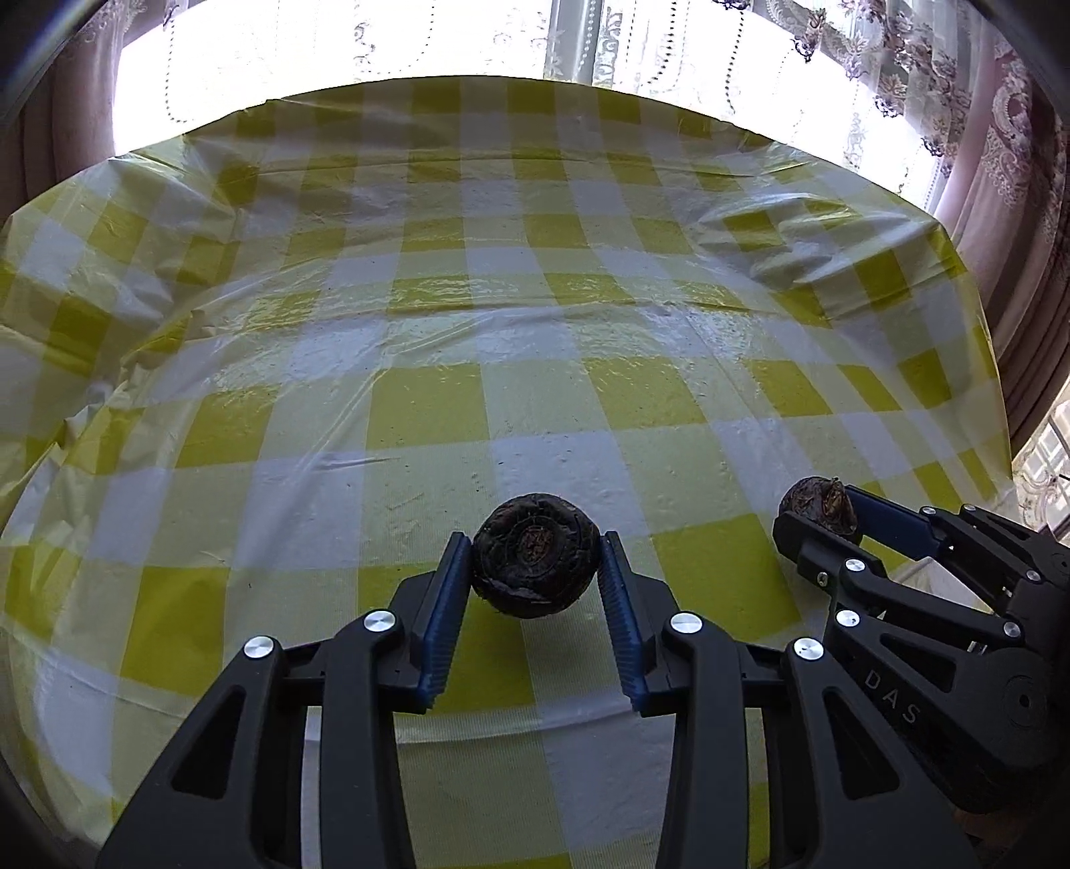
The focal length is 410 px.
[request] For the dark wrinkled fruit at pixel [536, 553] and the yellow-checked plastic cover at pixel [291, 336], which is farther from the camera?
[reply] Probably the yellow-checked plastic cover.
